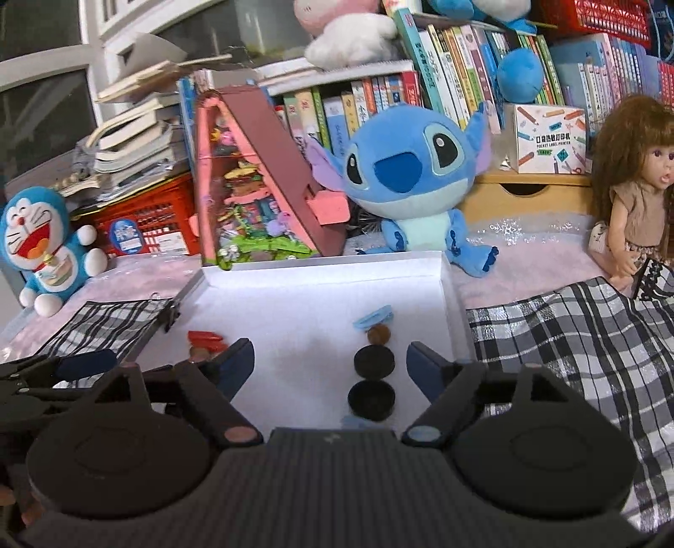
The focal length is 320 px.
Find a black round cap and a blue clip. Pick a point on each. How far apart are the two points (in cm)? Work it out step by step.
Black round cap: at (370, 398), depth ≈ 20.5 cm
Blue clip: at (384, 315), depth ≈ 27.7 cm
Gap across the image ≈ 5.3 cm
Depth gap = 27.7 - 20.5 = 7.2 cm
Total distance = √(gap across the image² + depth gap²) = √(5.3² + 7.2²) = 8.9 cm
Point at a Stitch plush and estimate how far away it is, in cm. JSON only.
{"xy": [410, 164], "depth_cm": 27.3}
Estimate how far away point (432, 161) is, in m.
0.27
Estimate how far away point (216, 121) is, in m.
0.30
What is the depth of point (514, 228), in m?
0.36
